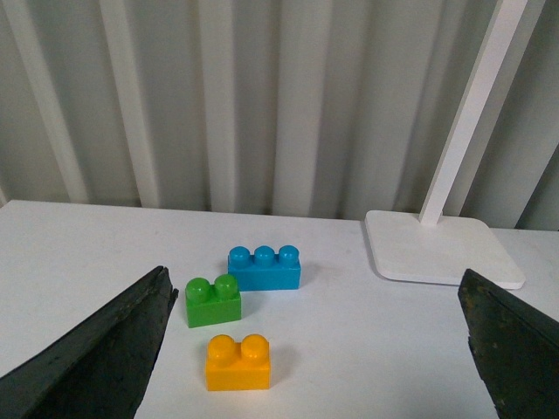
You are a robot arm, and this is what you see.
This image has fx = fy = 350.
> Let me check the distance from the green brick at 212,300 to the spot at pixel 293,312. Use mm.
113 millimetres or so.
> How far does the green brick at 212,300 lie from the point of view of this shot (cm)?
41 centimetres.
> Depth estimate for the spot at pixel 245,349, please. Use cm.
Estimated at 34 centimetres.
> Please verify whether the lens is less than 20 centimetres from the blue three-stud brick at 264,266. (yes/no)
no
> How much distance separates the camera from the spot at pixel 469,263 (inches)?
Approximately 21 inches.
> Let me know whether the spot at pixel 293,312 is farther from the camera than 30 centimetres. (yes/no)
yes
